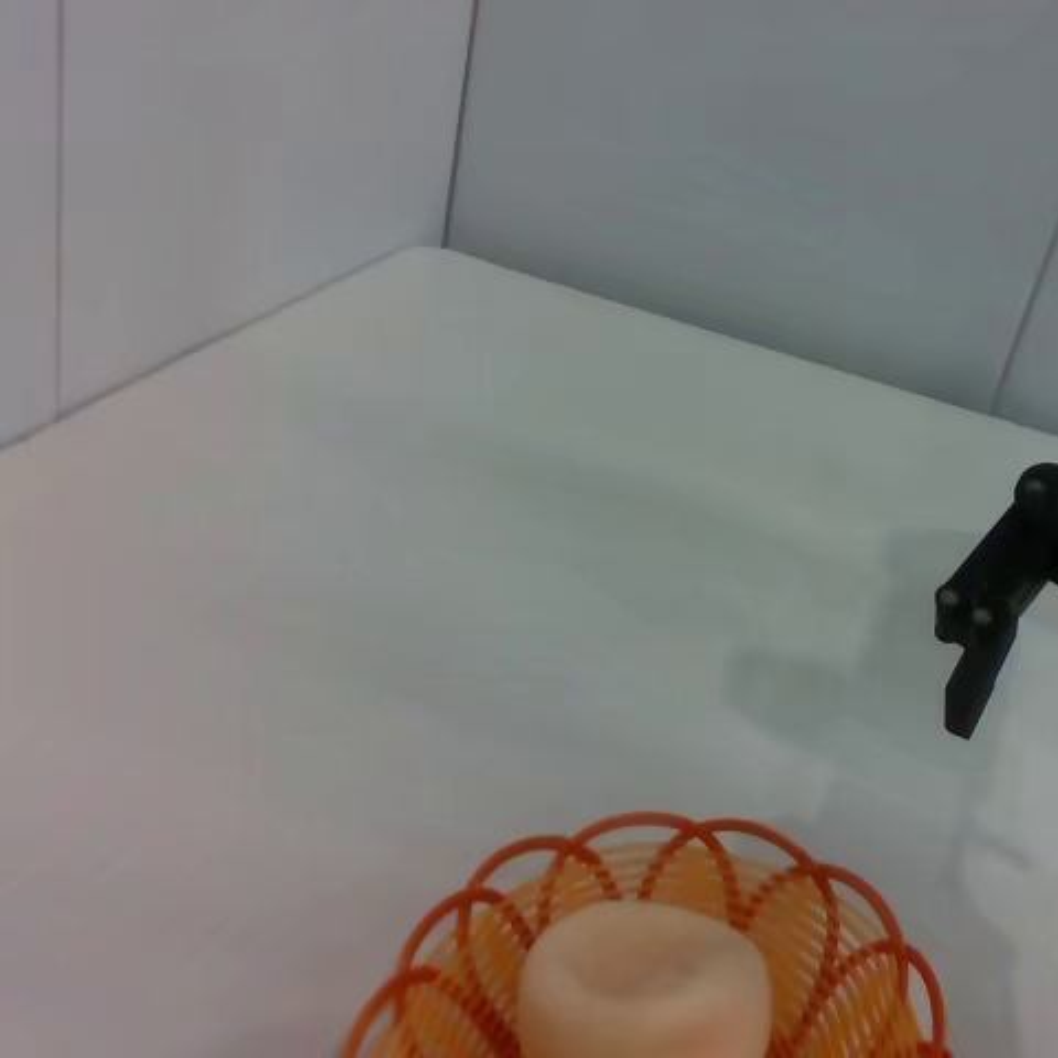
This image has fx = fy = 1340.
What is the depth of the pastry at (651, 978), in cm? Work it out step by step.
Actual size: about 6.1 cm
Opposite edges: (521, 978), (768, 978)
Size in the image = 768 - 521 = 247 px
Distance = focal length * actual size / size in the image = 1340 * 6.1 / 247 = 33.1 cm
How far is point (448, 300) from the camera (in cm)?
81.5
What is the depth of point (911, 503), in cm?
71.8
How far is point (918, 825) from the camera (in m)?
0.481
